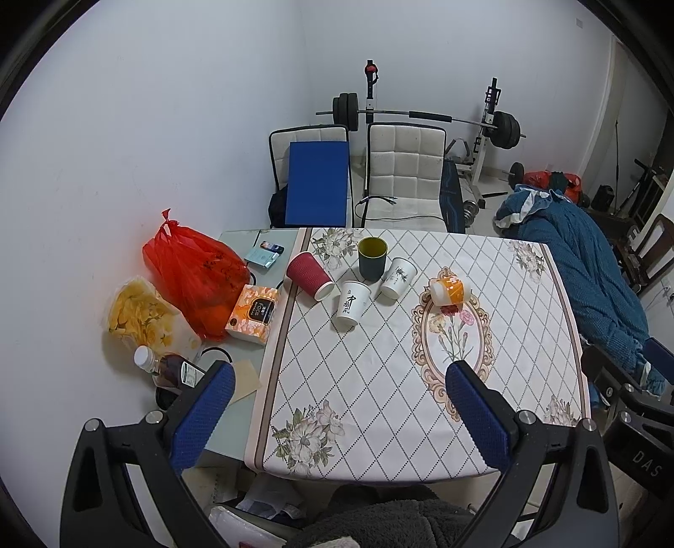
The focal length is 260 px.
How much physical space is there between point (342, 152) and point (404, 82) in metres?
1.26

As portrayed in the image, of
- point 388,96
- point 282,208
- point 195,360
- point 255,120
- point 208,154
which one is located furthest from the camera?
point 388,96

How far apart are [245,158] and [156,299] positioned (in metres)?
0.78

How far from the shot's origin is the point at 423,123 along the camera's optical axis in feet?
5.99

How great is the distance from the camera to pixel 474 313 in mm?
606

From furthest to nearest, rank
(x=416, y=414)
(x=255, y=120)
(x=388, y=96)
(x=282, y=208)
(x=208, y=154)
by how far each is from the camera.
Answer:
(x=388, y=96), (x=282, y=208), (x=255, y=120), (x=208, y=154), (x=416, y=414)

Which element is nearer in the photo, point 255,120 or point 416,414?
point 416,414

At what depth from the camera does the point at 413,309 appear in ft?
2.07

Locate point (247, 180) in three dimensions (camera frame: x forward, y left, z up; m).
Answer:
(1.007, 0.404, 0.458)

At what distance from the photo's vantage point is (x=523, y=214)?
1445 millimetres

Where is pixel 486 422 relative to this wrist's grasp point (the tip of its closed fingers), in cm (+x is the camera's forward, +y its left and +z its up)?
(-5.5, -5.6, -1.7)

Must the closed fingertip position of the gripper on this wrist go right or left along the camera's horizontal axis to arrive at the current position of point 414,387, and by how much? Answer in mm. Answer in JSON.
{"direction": "right", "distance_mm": 165}

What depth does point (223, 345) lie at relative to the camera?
0.60 meters

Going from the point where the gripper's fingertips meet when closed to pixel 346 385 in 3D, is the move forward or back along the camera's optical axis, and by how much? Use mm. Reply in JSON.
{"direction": "forward", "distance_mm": 401}

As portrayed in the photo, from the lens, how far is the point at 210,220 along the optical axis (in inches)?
30.62

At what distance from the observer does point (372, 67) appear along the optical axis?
1362 millimetres

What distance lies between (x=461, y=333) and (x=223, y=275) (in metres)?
0.61

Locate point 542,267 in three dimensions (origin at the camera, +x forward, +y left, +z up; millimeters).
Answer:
(666, -683, 60)

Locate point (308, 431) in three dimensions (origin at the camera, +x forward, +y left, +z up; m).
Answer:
(0.476, 0.067, -0.308)

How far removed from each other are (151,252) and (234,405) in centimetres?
41.0

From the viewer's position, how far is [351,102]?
60.96 inches

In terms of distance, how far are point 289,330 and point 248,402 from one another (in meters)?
0.20

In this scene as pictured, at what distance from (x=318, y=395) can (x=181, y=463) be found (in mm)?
493

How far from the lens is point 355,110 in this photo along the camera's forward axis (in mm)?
1598

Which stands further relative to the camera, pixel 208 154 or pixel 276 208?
pixel 276 208

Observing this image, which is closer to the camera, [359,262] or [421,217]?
[359,262]

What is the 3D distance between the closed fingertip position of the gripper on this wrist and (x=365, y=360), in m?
0.46
